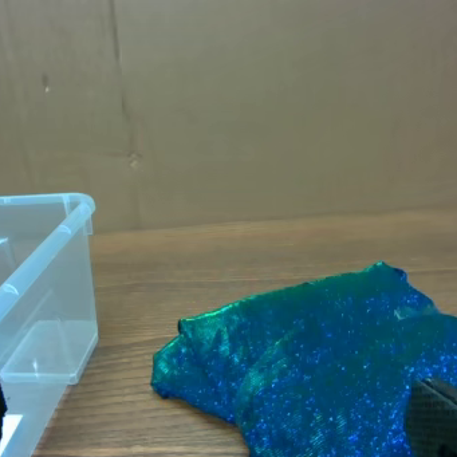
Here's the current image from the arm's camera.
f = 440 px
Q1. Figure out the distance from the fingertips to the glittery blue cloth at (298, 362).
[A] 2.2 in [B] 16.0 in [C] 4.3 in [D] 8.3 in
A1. [D]

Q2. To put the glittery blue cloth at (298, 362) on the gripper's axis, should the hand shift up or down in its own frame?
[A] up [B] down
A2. [B]

